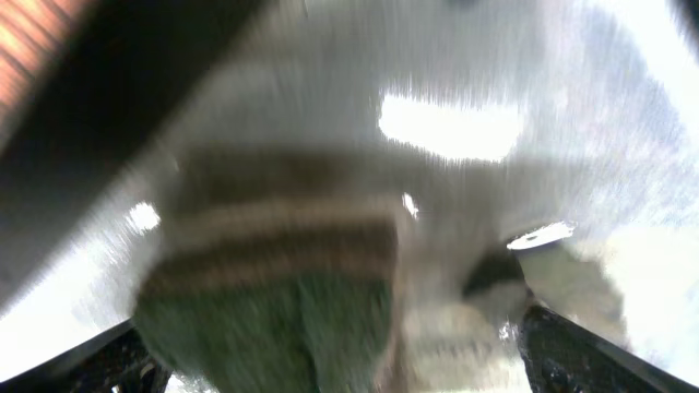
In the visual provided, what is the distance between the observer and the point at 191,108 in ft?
0.219

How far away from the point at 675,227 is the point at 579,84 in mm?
48

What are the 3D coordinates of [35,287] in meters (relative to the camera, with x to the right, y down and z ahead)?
(-0.074, 0.021, 0.082)

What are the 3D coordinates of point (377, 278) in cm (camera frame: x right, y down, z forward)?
(0.6, 1.8, 7.9)

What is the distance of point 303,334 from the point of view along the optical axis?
0.257 feet

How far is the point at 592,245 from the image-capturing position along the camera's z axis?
8.8 cm

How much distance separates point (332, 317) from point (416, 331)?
2.4cm

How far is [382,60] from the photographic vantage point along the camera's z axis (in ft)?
0.222

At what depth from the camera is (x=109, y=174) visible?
7.2 cm

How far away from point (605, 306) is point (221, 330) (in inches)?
3.93

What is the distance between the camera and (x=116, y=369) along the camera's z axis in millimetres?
70

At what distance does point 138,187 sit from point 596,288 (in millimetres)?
114

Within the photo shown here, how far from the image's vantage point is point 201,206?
0.241 ft

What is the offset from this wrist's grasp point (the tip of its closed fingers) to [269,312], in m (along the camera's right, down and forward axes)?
(-0.017, -0.008, -0.018)

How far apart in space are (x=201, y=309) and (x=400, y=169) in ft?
0.174

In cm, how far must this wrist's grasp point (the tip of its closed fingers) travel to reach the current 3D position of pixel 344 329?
1.6

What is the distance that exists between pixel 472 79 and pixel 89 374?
0.092 metres

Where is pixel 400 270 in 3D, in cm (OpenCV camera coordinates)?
(1.1, 1.7, 8.2)

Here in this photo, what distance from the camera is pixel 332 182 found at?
7.4cm

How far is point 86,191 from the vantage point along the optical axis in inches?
2.95

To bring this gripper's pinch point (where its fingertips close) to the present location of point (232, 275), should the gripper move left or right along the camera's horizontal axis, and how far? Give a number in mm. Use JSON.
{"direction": "left", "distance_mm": 24}
